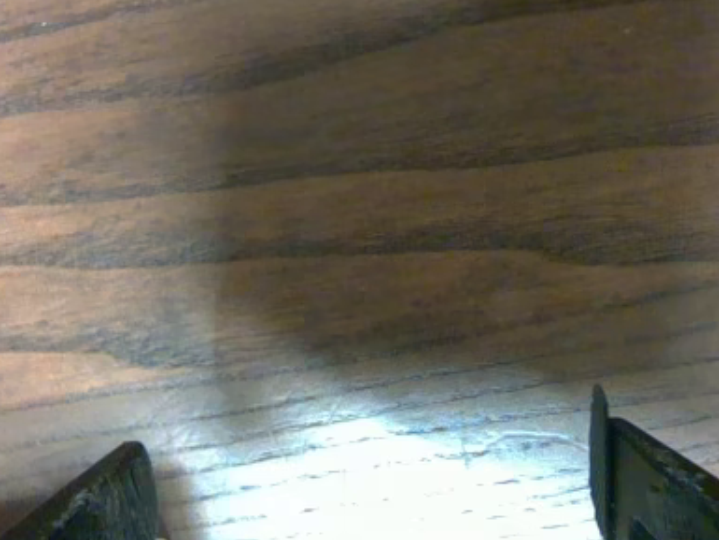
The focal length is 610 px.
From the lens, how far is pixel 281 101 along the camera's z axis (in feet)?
0.366

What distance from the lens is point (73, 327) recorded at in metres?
0.122

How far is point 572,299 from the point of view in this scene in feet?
0.362

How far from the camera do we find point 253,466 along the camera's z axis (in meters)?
0.121

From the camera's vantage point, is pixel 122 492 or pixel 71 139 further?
pixel 71 139

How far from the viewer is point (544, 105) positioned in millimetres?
107

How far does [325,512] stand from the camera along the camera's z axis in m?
0.121

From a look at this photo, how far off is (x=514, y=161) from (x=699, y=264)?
37mm

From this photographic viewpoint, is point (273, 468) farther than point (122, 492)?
Yes

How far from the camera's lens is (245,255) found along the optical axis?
0.380 ft

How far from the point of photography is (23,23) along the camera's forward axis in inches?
4.52

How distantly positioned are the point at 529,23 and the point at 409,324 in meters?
0.058

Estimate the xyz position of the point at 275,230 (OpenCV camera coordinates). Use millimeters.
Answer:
(-16, -7, 115)

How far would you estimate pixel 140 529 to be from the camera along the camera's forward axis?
92 millimetres

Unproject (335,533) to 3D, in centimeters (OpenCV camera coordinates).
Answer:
(-0.5, 5.3, 12.1)

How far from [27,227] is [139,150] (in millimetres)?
28

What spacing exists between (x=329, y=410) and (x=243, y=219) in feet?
0.132

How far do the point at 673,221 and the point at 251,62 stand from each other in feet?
0.266

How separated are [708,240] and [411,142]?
55mm

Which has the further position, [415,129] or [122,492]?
[415,129]

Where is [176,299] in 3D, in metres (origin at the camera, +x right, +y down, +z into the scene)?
(-0.036, 0.006, 0.119)
